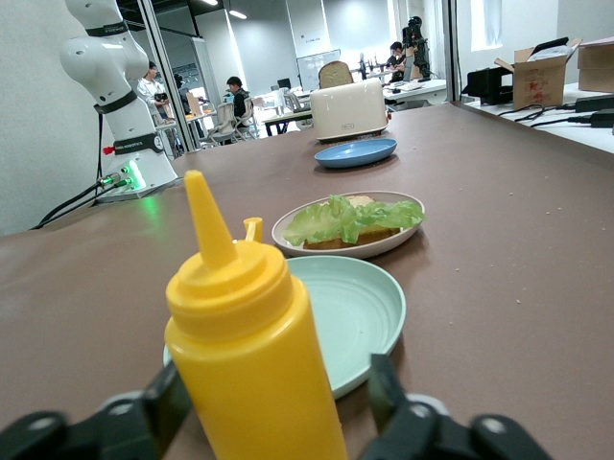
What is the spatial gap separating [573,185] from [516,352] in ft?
1.184

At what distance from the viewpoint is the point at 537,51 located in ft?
3.600

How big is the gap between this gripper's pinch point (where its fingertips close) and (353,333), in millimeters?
145

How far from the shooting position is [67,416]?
11.08 inches

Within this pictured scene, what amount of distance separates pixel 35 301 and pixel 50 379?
215mm

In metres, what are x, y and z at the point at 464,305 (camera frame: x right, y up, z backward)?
(0.131, -0.062, -0.311)

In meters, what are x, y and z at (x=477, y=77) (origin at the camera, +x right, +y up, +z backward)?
(0.607, 0.560, -1.332)

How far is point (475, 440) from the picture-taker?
98 mm

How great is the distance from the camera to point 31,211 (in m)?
1.014

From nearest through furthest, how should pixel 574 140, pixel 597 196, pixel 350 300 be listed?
1. pixel 350 300
2. pixel 597 196
3. pixel 574 140

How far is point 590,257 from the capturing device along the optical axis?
339 millimetres

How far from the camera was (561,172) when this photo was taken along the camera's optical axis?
552 mm

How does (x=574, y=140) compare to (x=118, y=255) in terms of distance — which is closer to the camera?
(x=118, y=255)

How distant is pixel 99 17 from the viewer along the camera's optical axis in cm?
90.9

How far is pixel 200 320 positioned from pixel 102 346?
32.7 centimetres

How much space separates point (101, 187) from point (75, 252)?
0.393 meters

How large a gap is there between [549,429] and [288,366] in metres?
0.179

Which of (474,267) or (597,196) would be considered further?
(597,196)

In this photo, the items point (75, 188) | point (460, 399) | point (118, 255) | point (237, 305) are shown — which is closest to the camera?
point (237, 305)

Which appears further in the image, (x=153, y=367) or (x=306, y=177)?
(x=306, y=177)

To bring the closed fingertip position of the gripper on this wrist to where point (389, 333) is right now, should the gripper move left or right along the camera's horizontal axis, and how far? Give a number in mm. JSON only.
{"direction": "right", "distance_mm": 70}

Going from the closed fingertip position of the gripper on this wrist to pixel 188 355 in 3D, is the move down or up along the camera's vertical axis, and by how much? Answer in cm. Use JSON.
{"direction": "up", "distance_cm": 2.6}

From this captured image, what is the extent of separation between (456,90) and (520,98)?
39.3 cm

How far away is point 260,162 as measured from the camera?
1112mm

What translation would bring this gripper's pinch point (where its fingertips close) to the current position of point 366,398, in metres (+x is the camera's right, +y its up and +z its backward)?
(0.048, -0.049, -0.078)

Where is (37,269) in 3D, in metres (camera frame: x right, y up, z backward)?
(-0.448, -0.063, -0.607)

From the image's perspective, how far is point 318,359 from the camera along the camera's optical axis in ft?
0.401
